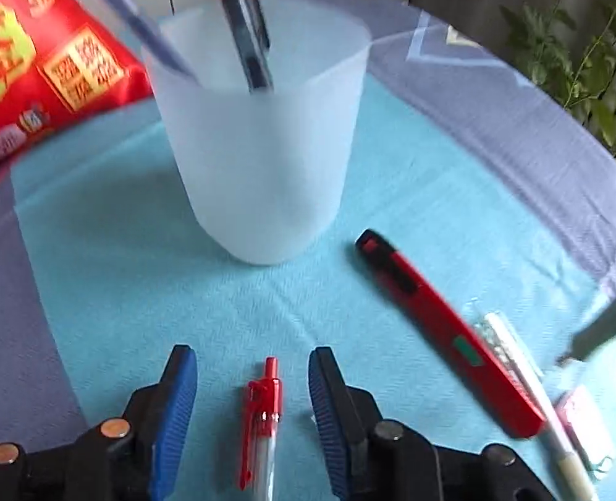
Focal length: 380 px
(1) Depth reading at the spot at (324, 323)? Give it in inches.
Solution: 6.2
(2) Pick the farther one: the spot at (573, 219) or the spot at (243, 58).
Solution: spot at (573, 219)
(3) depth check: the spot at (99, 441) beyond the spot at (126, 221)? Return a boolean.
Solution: False
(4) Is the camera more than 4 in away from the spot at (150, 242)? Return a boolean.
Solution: True
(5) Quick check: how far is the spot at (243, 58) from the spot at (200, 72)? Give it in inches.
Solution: 0.7
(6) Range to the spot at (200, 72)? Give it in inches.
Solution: 5.0
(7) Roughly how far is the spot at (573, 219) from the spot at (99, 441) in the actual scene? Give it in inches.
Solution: 10.3
